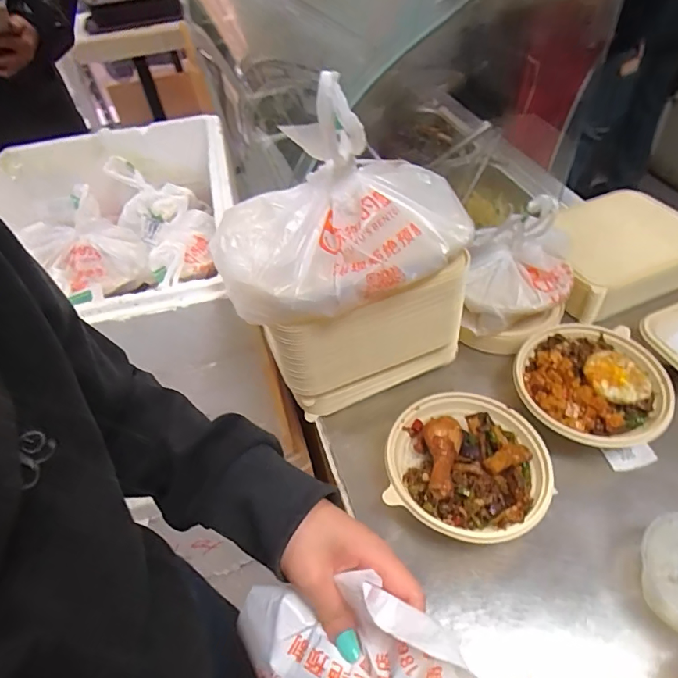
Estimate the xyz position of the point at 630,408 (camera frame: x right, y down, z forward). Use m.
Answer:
(0.345, 0.083, 0.552)

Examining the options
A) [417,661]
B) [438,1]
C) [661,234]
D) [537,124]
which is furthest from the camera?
[537,124]

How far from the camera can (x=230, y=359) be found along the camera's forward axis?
0.66 meters

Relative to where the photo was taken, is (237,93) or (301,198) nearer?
(301,198)

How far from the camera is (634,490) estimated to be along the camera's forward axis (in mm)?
556

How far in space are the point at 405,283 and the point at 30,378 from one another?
0.35m

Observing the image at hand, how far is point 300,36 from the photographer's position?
4.148 feet

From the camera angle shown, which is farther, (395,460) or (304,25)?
(304,25)

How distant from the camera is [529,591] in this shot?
0.49m

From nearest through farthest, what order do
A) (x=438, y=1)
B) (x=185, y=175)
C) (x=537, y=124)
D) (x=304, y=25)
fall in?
(x=438, y=1) < (x=185, y=175) < (x=537, y=124) < (x=304, y=25)

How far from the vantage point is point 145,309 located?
58.1 cm

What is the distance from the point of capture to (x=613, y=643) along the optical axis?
1.493ft

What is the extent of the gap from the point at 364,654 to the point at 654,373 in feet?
1.62

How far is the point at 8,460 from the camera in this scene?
0.623 ft

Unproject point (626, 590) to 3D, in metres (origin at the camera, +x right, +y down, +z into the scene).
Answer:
(0.301, 0.263, 0.489)

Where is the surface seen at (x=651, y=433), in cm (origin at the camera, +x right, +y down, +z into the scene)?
(35.3, 10.7, 52.9)

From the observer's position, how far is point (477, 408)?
57.1 cm

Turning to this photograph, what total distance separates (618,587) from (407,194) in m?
0.47

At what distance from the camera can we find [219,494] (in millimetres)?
323

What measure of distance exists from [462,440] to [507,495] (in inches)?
2.96

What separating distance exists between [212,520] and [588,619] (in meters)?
0.40

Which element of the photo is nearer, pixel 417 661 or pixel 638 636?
pixel 417 661

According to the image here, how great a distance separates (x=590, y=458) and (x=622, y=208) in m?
0.43
